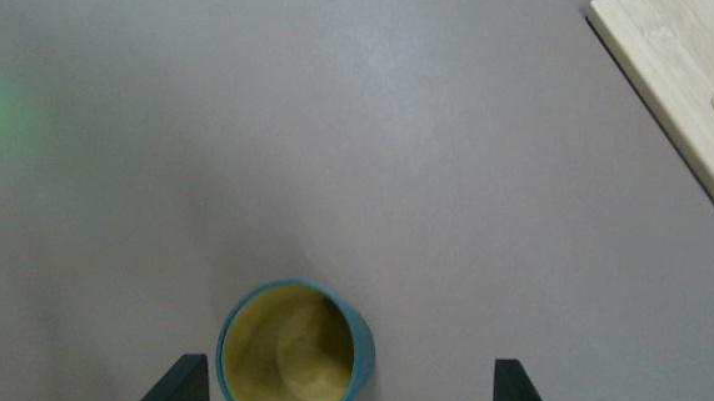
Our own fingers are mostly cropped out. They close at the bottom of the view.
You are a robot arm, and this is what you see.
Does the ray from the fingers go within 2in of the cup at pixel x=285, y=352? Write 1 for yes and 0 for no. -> 0
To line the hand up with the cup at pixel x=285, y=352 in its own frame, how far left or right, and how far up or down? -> left: 2.4in, down: 2.6in
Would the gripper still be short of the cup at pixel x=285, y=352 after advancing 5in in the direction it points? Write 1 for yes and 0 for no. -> 1
